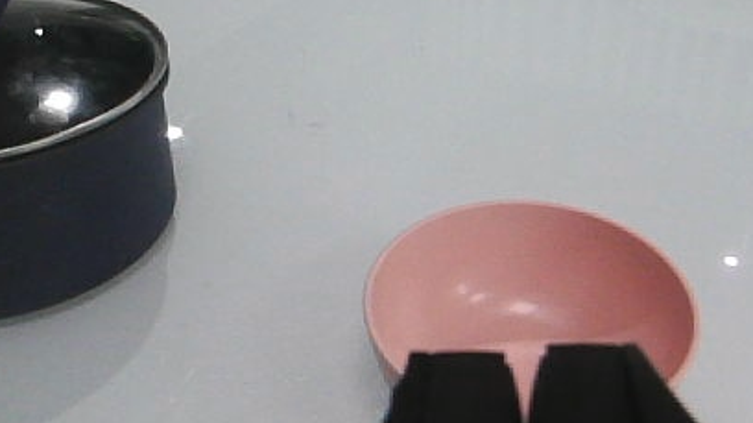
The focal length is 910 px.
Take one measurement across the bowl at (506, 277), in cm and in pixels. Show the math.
Actual span ≈ 13.5 cm
Edge pixels: (366, 304), (694, 304)
Span in the image = 694 - 366 = 328 px
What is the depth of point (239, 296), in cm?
44.2
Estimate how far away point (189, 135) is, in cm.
56.1
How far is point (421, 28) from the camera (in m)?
0.717
